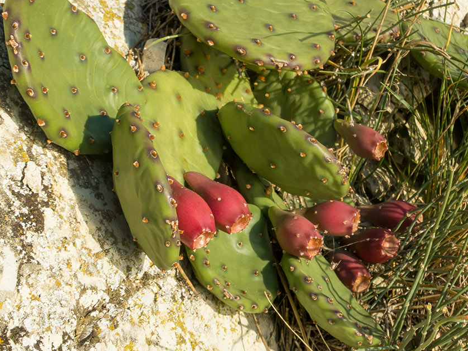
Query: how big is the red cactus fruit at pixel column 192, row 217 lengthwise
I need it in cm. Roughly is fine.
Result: 4 centimetres
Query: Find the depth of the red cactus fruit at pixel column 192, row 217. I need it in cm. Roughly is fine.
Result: 38 centimetres
